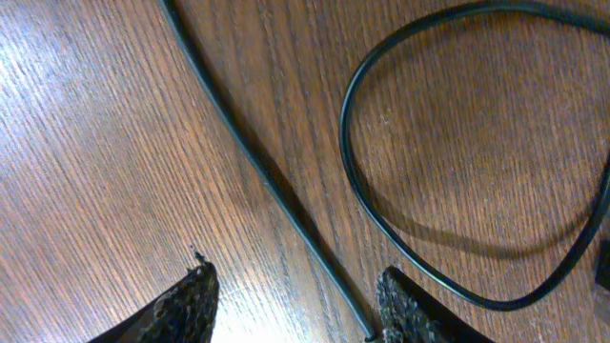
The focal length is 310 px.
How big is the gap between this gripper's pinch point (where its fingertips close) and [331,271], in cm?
2.8

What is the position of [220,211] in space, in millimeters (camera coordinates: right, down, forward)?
(-32, 15, 117)

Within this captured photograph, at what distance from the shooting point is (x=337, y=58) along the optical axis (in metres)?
0.105

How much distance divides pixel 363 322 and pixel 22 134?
14.8 cm

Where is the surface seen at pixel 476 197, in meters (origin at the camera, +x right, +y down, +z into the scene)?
(0.063, 0.010, 0.114)

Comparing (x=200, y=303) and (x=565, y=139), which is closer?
(x=200, y=303)

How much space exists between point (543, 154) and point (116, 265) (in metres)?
0.167

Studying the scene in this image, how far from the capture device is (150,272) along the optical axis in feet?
0.402

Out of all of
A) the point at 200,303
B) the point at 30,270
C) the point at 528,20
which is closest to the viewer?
the point at 200,303

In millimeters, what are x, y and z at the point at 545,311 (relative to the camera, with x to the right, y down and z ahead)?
(97, 56, 123)

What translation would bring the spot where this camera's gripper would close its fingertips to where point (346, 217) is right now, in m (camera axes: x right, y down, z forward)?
(0.016, -0.016, 0.021)

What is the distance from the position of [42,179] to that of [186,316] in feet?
0.301

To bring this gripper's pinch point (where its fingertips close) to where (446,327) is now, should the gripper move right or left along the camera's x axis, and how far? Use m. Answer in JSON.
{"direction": "right", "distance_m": 0.029}

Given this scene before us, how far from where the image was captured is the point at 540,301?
12.2 centimetres

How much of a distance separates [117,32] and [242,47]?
0.043 metres

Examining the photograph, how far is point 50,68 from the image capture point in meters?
0.107

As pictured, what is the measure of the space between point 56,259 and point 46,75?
0.071m

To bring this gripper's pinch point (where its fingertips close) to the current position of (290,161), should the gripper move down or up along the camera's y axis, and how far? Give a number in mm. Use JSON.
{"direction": "up", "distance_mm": 38}

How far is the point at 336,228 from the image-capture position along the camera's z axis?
0.386ft

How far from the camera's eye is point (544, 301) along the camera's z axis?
0.122m

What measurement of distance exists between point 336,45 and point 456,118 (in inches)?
1.93

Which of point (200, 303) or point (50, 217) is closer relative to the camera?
point (200, 303)

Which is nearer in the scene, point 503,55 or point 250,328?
point 503,55

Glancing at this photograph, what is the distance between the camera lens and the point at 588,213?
0.377 feet

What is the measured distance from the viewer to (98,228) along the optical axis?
4.69 inches

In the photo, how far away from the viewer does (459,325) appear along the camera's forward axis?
62mm

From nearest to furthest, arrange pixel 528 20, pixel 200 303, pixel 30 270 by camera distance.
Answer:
pixel 200 303 < pixel 528 20 < pixel 30 270
